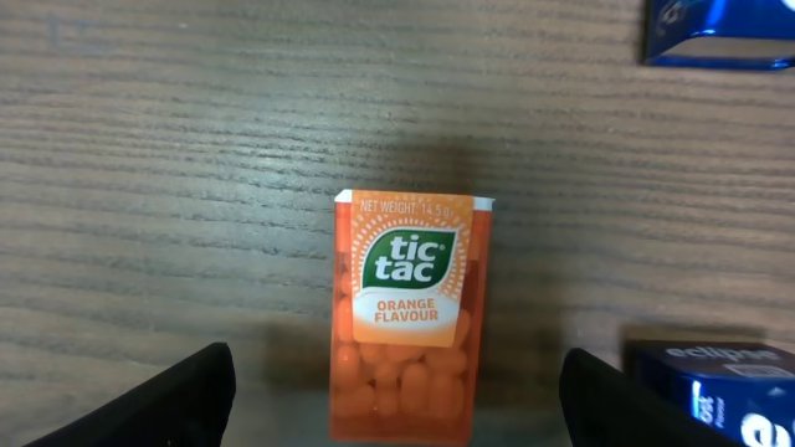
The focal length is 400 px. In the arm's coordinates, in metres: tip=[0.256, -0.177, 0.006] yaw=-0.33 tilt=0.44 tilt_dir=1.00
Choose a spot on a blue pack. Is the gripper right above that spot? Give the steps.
Blue pack: pixel (708, 32)
Spot straight below the gripper: (389, 373)
Offset right in the image ≈ 0.071 m
Offset up in the image ≈ 0.080 m
Image right, in the arm's axes = (cos(yaw), sin(yaw)) = (cos(-0.33), sin(-0.33)) = (0.946, -0.324)
Image up, in the arm's axes = (-sin(yaw), cos(yaw)) = (0.324, 0.946)
Move = offset right × image right + offset up × image up = 0.071 × (0.946, -0.324) + 0.080 × (0.324, 0.946) = (0.093, 0.053) m
Goal = tip + move = (0.256, -0.177) + (0.093, 0.053) = (0.349, -0.124) m
Distance to move = √(0.093² + 0.053²) = 0.107 m
Lined up (within 0.02 m)? 0.107 ≥ 0.02, so no
